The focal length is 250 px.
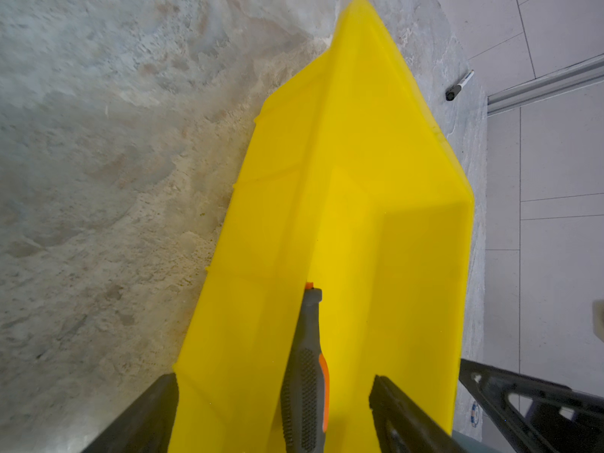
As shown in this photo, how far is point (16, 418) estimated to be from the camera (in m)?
0.081

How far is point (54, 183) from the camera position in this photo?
0.092 meters

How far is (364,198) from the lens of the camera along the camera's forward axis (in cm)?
23.4

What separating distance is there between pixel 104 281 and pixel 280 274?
78mm

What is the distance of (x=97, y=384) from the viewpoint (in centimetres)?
9.8

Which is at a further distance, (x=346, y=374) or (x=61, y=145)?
(x=346, y=374)

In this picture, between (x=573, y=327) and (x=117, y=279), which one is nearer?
(x=117, y=279)

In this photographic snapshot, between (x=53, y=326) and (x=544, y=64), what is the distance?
84.3 cm

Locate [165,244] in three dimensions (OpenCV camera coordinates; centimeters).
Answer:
(-6.7, 0.8, 11.9)

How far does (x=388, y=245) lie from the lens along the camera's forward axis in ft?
0.803

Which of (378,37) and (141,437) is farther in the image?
(378,37)

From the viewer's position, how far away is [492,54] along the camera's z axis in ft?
1.839

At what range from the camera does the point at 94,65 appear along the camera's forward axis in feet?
0.336

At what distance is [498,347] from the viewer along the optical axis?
0.590 metres

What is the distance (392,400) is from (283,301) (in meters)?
0.044

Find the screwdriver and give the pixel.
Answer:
(305, 373)

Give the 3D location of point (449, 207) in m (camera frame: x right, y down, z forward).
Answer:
(0.123, -0.015, 0.227)

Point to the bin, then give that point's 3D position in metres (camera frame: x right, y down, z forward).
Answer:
[376,176], at (0.059, -0.037, 0.214)

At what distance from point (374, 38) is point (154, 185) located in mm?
123
